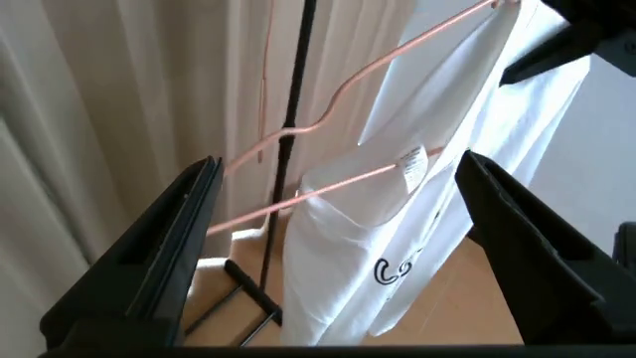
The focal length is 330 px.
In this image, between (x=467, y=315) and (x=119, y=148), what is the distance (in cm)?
137.6

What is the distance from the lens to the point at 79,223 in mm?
685

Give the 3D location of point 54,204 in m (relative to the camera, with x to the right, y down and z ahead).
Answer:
(-0.503, 0.047, 0.620)

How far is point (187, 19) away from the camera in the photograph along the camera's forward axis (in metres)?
0.595

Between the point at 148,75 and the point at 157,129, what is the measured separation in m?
0.130

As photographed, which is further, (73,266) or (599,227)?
(599,227)

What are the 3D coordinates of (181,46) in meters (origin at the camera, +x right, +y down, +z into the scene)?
(-0.256, -0.258, 0.620)

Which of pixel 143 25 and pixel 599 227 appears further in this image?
pixel 599 227

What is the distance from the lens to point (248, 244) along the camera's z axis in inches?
54.95

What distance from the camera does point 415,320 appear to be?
4.164ft

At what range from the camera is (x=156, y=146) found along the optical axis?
0.725 metres

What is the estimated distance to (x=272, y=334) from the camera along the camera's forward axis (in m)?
1.155

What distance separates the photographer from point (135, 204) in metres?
0.790

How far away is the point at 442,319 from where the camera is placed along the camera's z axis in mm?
1290

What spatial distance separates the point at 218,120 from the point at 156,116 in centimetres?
16.2

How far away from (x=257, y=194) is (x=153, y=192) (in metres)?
0.427

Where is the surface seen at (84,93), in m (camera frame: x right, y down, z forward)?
(-0.391, -0.147, 0.547)

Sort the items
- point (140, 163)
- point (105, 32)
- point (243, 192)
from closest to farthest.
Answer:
point (105, 32)
point (140, 163)
point (243, 192)

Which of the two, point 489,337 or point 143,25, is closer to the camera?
point 143,25

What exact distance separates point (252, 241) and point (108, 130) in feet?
2.873

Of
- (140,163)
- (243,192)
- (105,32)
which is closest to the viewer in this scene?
(105,32)

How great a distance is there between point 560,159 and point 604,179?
148 mm

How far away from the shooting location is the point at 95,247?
2.492 feet
